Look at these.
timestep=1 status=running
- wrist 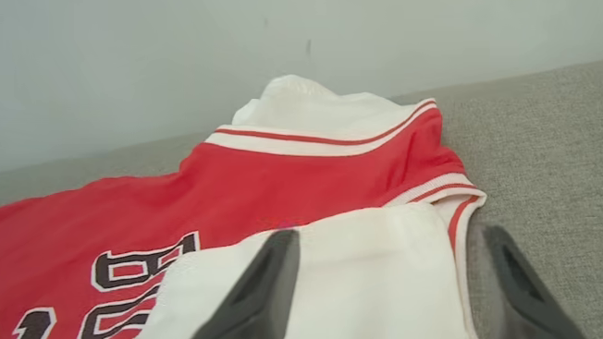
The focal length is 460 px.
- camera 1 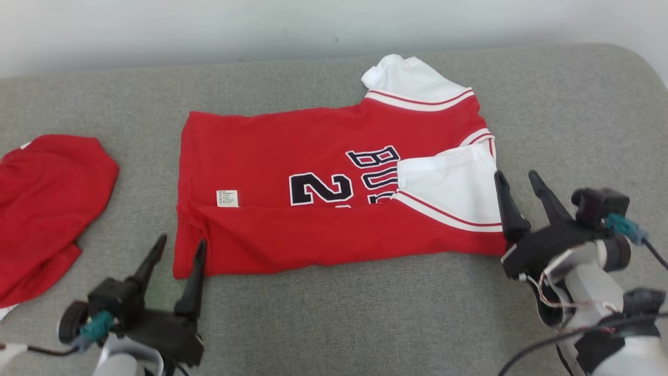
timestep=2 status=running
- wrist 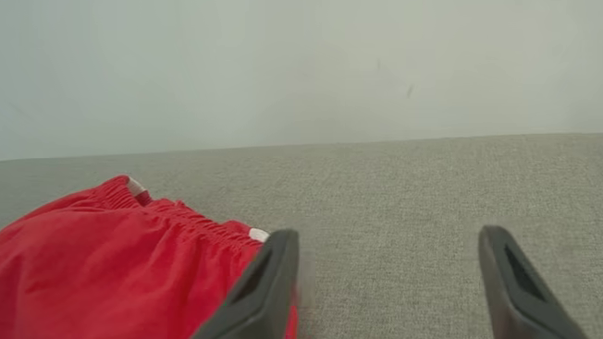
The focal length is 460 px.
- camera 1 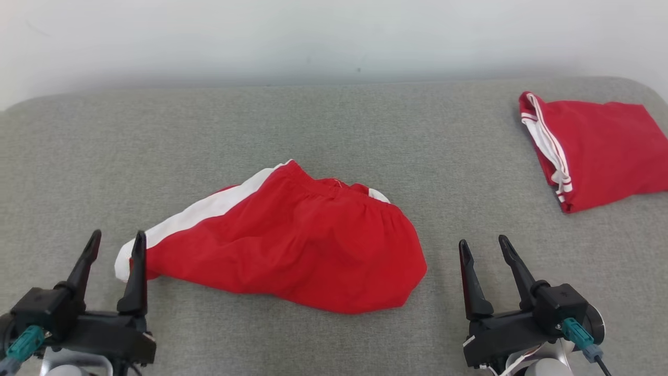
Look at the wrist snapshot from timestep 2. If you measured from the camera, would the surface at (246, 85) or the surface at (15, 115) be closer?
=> It's the surface at (246, 85).
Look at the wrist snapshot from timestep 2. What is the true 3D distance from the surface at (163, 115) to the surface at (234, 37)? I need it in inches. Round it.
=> Best guess: 6 inches.
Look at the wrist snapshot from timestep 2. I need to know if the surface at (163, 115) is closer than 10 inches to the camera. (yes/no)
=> No.
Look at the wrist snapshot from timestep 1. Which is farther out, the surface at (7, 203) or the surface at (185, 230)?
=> Probably the surface at (7, 203).
